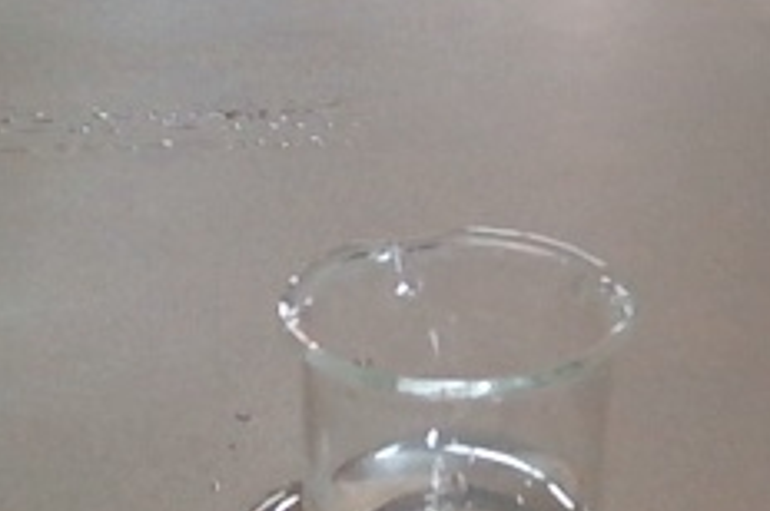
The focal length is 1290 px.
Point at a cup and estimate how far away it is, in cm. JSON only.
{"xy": [459, 353], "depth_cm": 20.4}
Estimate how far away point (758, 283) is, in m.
0.325
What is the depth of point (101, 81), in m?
0.461
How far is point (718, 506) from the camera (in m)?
0.238
